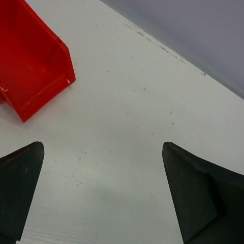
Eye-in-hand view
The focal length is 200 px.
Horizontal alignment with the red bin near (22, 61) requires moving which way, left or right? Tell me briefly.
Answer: My answer: left.
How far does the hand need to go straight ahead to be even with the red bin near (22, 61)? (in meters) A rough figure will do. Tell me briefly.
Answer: I'd say 0.23 meters.
